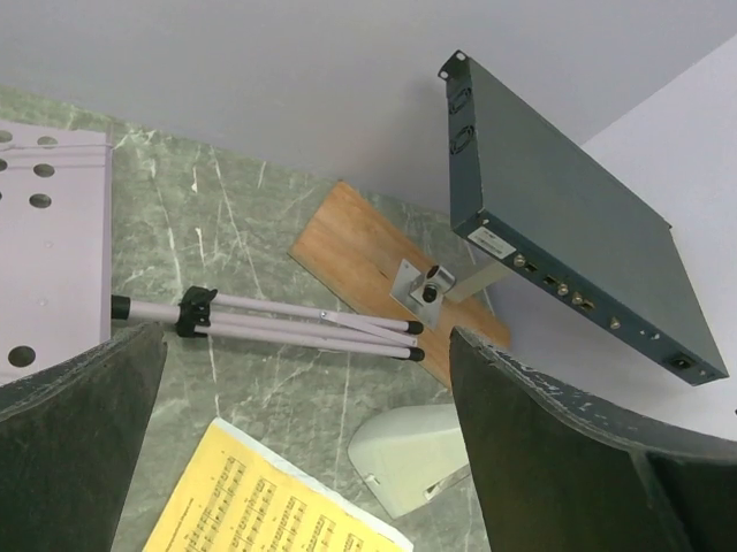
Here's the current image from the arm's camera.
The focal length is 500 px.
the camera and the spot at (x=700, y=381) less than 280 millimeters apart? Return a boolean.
false
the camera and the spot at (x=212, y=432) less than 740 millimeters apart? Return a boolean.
true
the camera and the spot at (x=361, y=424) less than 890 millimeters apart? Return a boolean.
true
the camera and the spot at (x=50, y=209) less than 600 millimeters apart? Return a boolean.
true
